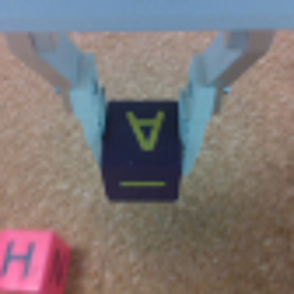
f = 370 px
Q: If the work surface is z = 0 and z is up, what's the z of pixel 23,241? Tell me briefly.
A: Pixel 23,241 is 1.4 in above the work surface.
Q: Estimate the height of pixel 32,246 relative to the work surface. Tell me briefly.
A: Pixel 32,246 is 1.4 in above the work surface.
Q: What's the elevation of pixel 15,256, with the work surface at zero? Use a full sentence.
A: Measured up from the work surface, pixel 15,256 is at 1.4 in.
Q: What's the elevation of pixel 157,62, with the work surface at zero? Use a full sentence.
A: Measured up from the work surface, pixel 157,62 is at 0.0 in.
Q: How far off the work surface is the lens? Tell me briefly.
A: The camera is 9.6 in above the work surface.
